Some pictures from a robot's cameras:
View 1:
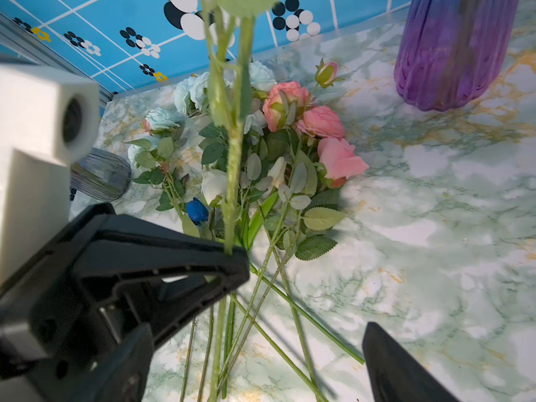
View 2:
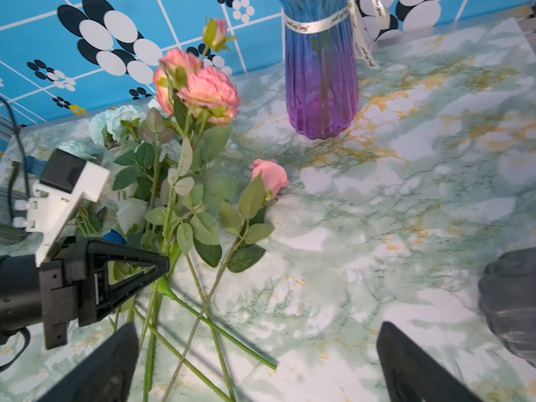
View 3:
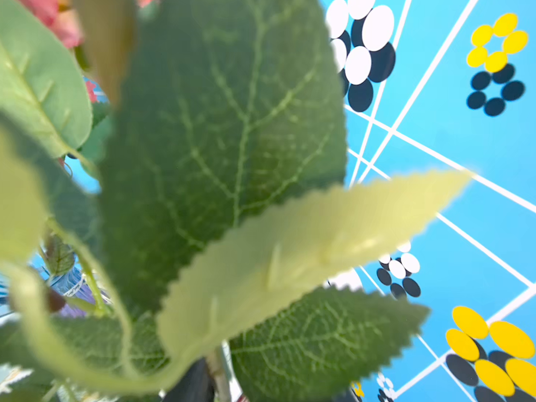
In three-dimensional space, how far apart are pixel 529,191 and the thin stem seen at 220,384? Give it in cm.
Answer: 24.0 centimeters.
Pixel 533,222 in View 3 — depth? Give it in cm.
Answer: 19.3 centimeters.
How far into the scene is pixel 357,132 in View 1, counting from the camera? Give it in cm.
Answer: 36.9 centimeters.
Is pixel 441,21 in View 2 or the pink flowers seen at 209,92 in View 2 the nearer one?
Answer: The pink flowers seen at 209,92 in View 2.
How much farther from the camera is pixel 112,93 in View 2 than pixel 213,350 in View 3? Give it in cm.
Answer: 48.9 centimeters.
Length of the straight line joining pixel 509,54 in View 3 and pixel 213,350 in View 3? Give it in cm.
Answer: 24.9 centimeters.
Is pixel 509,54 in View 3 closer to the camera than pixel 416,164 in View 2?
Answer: Yep.
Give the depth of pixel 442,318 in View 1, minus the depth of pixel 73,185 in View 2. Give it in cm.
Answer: 7.3 centimeters.
